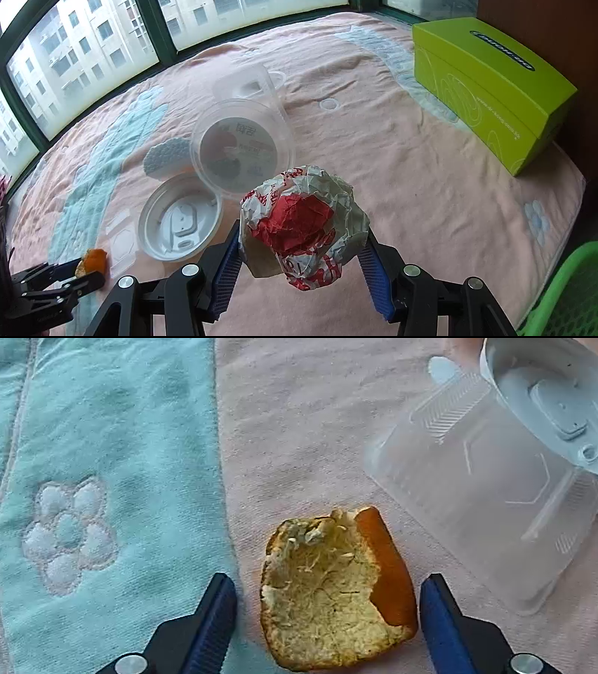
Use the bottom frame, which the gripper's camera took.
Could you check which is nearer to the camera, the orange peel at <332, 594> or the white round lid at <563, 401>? orange peel
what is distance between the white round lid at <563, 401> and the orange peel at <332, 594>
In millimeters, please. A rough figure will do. 151
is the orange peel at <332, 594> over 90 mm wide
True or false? False
